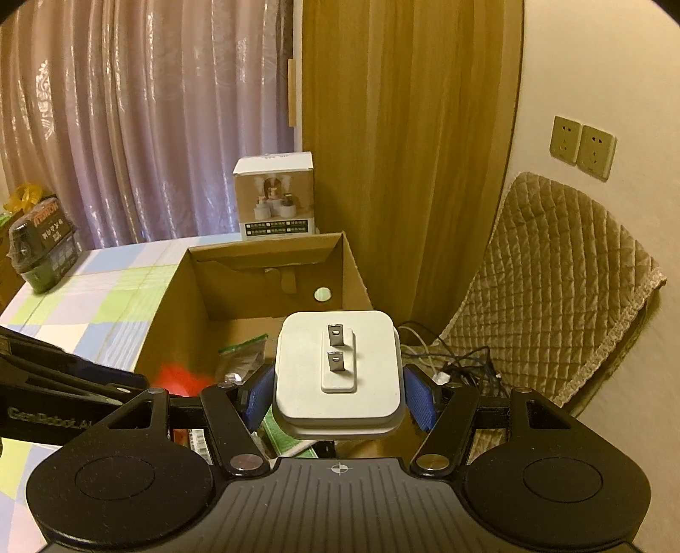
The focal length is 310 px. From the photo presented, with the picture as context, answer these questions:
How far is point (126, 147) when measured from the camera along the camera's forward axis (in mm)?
1143

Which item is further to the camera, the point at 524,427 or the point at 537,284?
the point at 537,284

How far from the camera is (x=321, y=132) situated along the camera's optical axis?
584 millimetres

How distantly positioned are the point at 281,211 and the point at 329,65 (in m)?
0.313

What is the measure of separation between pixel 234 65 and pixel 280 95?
10.38 inches

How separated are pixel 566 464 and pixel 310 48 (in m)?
0.669

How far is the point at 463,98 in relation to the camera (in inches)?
22.18

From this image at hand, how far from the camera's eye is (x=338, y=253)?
16.54 inches

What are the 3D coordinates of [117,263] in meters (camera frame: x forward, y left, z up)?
(0.592, 0.494, 0.070)

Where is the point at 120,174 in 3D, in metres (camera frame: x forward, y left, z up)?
(1.197, 1.052, 0.582)

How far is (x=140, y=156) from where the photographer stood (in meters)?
1.216

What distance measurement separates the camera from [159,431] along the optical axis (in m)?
0.062

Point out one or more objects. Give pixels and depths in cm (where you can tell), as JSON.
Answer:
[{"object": "white plug adapter", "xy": [338, 370], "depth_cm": 12.4}, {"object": "dark bottle", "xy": [41, 251]}]

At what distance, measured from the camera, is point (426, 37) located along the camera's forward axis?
474 mm

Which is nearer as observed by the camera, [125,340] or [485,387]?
[125,340]

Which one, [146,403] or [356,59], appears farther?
[356,59]

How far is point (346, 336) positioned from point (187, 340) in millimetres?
289

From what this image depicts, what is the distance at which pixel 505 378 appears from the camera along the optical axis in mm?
619
